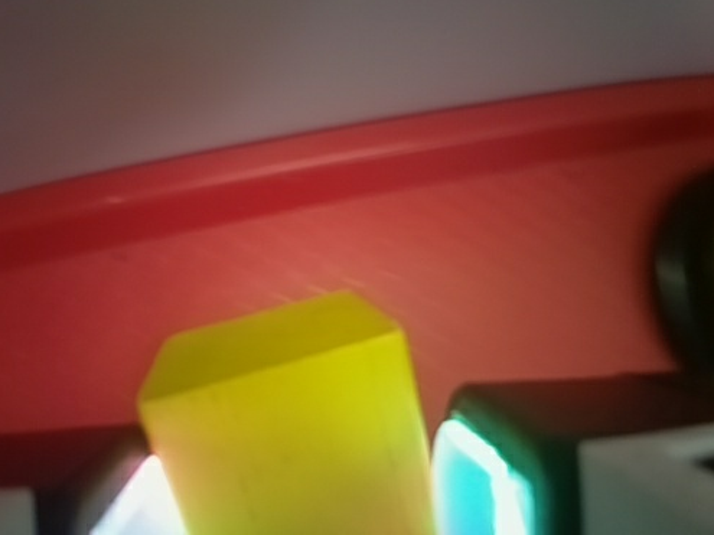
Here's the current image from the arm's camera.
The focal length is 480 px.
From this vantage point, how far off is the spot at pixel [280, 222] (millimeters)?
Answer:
Around 149 mm
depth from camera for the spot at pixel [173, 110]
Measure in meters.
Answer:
Around 0.136 m
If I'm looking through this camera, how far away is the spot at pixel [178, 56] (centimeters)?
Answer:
Around 13.6 cm
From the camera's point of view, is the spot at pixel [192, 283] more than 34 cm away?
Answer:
No
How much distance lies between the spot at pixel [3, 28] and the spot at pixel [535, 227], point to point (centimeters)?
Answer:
Around 17.8 cm
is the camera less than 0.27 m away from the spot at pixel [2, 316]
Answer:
Yes
